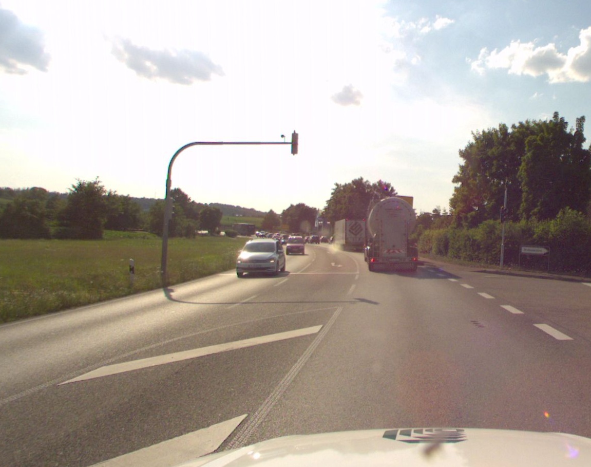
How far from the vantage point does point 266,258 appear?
78.1 feet

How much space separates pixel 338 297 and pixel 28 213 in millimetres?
68169

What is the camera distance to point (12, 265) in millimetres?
20042

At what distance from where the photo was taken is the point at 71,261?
76.8ft

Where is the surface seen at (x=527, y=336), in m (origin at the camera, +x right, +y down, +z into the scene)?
(3.70, 1.62, 7.30)

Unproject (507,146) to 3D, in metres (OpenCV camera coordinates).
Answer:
(15.79, -6.50, 34.59)

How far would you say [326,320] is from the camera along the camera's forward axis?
9.94 m

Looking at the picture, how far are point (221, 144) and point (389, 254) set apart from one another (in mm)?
9349

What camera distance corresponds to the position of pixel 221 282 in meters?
20.8

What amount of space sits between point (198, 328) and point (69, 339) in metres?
1.96

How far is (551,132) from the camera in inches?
1135

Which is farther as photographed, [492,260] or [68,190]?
[68,190]

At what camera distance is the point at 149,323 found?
1054cm

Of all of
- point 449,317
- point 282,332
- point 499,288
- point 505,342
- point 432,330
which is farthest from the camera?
point 499,288

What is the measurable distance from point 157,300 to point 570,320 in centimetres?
1100

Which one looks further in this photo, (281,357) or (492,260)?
(492,260)

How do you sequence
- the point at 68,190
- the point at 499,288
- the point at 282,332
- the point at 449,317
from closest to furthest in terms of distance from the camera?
the point at 282,332, the point at 449,317, the point at 499,288, the point at 68,190

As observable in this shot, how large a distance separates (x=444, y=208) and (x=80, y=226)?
5638cm

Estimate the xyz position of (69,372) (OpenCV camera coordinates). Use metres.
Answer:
(-2.62, 1.69, 6.95)

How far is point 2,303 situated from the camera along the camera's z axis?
12467 mm

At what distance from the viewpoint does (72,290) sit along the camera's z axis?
14.9 metres

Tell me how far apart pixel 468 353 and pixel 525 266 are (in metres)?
21.3

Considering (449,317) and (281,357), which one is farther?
(449,317)
